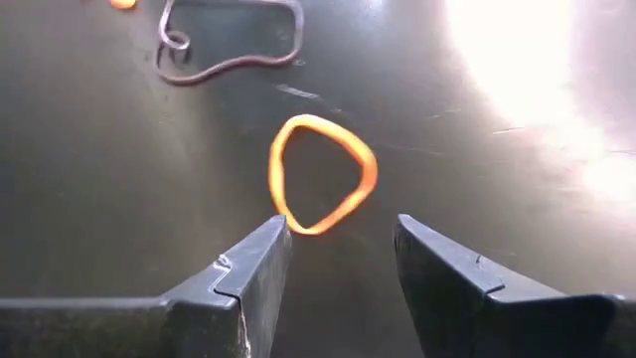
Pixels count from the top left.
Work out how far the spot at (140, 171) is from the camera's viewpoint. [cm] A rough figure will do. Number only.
17
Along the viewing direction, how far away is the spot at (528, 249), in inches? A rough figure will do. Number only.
7
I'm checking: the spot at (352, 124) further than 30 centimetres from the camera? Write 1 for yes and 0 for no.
0
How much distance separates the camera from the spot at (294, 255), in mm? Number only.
160
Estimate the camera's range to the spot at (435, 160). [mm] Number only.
186
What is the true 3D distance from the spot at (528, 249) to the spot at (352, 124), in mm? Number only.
116
